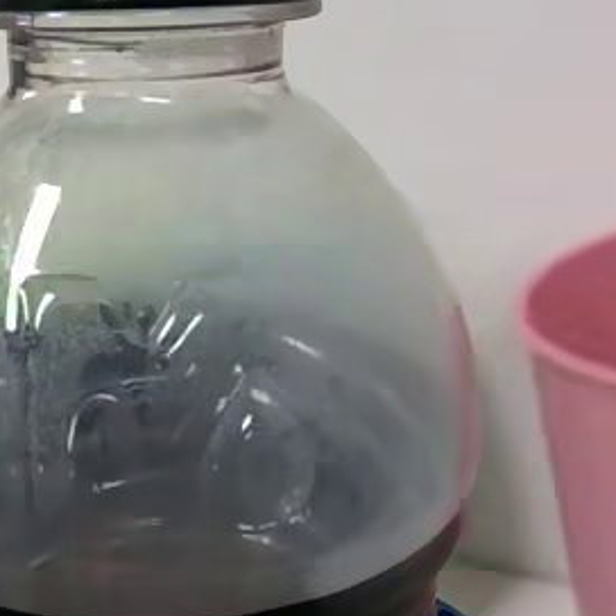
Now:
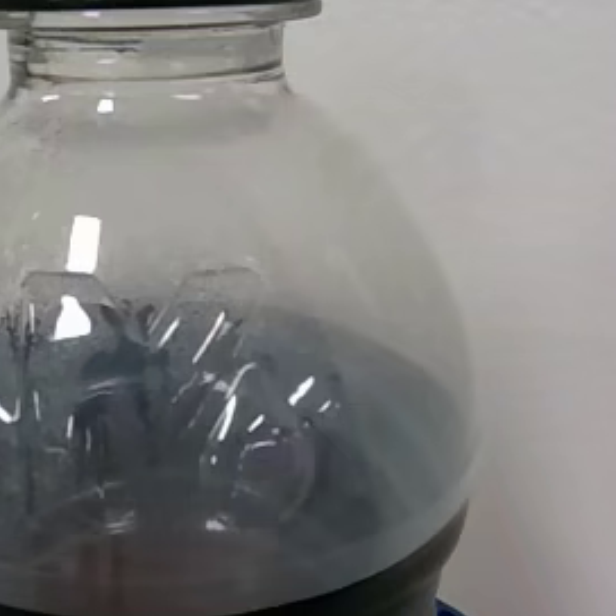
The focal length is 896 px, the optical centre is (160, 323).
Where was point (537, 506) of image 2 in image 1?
out of view
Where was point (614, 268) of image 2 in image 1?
out of view
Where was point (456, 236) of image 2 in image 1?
out of view
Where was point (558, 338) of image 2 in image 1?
out of view
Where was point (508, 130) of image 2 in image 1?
out of view
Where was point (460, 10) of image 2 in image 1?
out of view
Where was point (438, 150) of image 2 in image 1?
out of view
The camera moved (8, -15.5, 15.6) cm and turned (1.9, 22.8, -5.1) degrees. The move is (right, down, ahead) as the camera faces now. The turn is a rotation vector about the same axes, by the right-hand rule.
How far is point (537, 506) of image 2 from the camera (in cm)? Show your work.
In image 1: out of view, so can't triangulate
Estimated depth ≈ 20.5 cm
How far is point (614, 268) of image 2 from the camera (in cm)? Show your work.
In image 1: out of view, so can't triangulate
Estimated depth ≈ 18.5 cm
